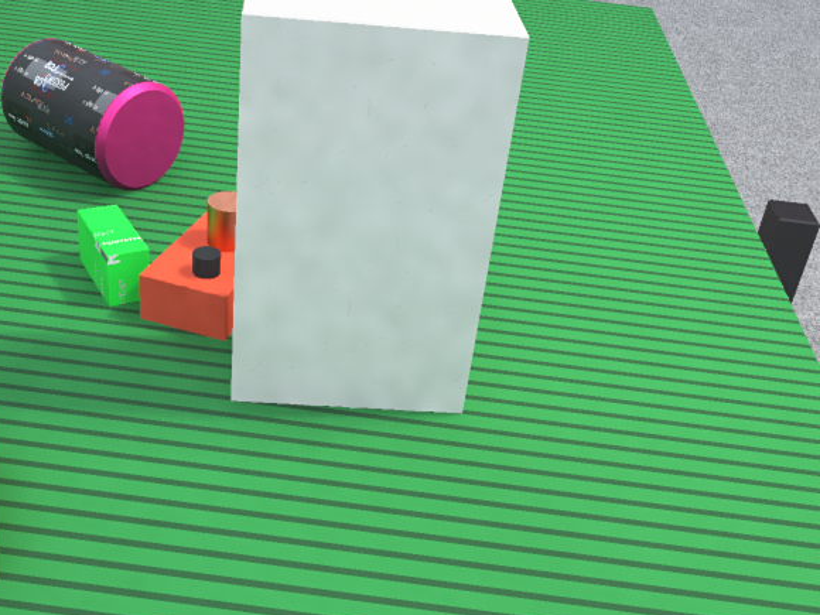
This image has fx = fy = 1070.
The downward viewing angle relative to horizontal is 31 deg.
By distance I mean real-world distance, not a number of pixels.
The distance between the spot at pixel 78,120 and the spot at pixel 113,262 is 146 mm.
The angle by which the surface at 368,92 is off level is 90 deg.
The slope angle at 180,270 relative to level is 0 deg.
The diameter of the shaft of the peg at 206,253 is 15 mm.
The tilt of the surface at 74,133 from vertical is 7 deg.
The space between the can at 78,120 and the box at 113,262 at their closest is 66 mm.
